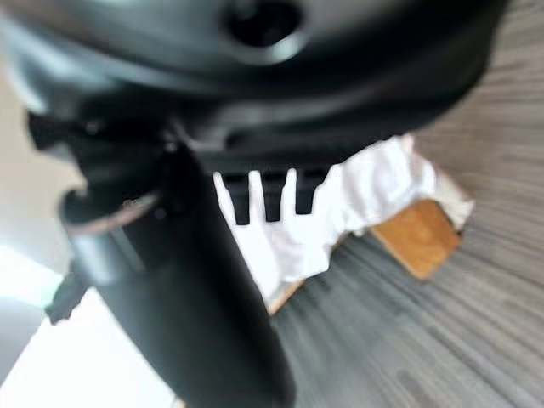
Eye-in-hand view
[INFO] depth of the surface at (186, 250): 67 mm.
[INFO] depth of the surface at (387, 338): 708 mm.
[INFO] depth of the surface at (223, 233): 78 mm.
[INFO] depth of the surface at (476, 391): 523 mm.
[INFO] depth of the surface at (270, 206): 147 mm.
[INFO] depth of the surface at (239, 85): 45 mm.
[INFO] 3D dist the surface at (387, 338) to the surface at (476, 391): 214 mm.
